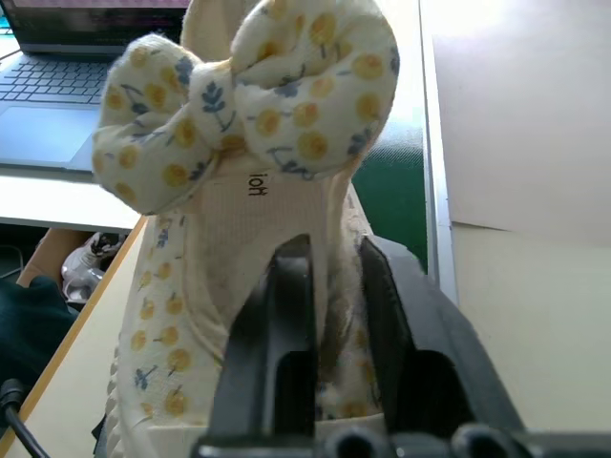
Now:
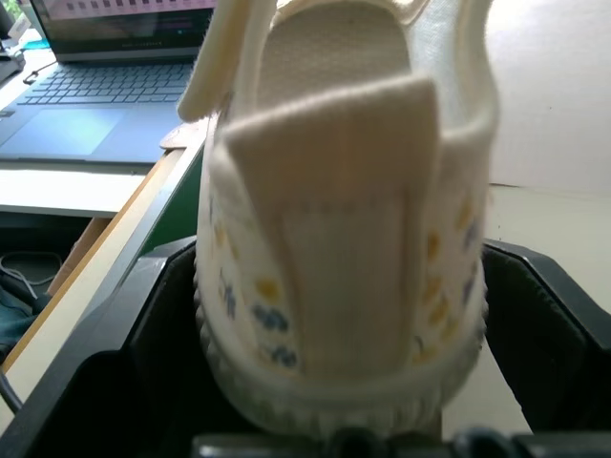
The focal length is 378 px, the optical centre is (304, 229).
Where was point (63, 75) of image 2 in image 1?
[30, 68]
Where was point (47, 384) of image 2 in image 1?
on the gripper
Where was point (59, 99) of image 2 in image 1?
[28, 96]
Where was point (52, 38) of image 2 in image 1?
[17, 26]
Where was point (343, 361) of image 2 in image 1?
out of view
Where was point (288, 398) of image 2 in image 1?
out of view
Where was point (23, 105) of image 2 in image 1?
out of view
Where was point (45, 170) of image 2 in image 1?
[20, 177]
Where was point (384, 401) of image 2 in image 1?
out of view
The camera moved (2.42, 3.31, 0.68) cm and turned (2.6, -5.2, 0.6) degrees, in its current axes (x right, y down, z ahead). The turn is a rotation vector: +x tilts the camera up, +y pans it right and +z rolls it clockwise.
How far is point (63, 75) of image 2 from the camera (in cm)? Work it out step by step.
In image 1: (30, 68)
Lens distortion: small
Corrected for the turn = (30, 68) rotated by (-2.6, 5.2, -0.6) degrees = (82, 99)
Parallax in y = 99 - 75 = 24 px
Pixels from centre = 99 - 229 = -130 px
Depth = (focal length * move down - pixels from centre * move ahead) / parallax = (378 * 3.31 - (-130) * 0.68) / 24 = (1251.18 - (-88.4)) / 24 = 1339.58 / 24 = 55.8 cm
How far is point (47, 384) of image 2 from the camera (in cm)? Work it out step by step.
In image 1: it moves with the camera, so can't triangulate
Depth by eye ≈ 5.5 cm
